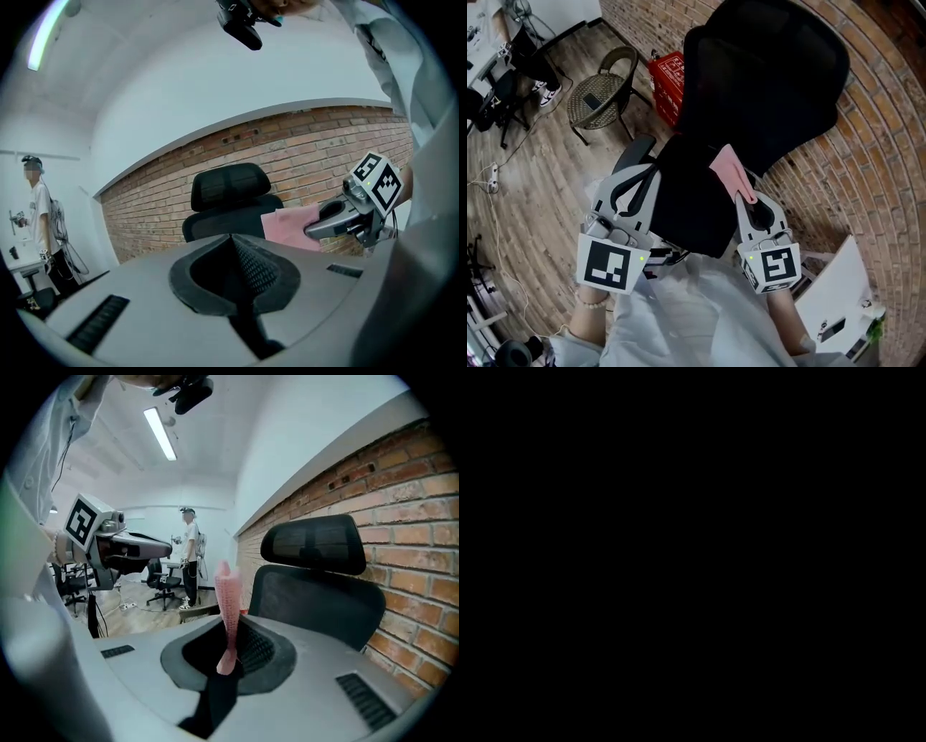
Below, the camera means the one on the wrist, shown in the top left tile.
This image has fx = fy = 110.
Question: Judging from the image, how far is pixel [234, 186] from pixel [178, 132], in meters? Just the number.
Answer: 0.477

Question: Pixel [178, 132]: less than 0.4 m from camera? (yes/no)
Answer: No

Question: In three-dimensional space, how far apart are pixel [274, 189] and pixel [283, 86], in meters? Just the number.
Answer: 0.581

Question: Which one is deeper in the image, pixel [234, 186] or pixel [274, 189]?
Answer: pixel [274, 189]

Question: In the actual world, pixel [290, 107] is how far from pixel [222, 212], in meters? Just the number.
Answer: 0.685

